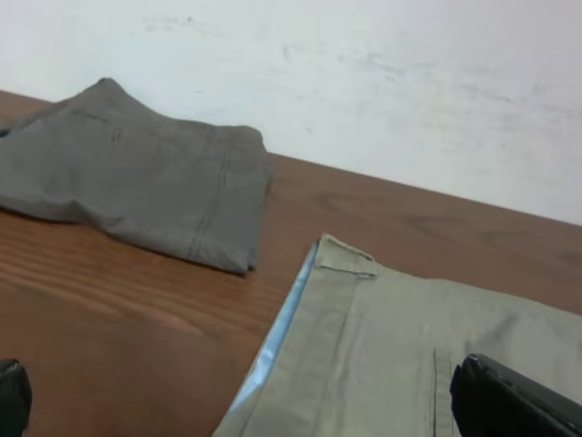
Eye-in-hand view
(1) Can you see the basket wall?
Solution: No
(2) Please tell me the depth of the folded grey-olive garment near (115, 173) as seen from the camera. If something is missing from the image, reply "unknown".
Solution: 15.7 inches
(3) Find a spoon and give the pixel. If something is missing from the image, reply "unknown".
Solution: unknown
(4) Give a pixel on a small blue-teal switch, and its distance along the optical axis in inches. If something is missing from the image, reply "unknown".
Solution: unknown
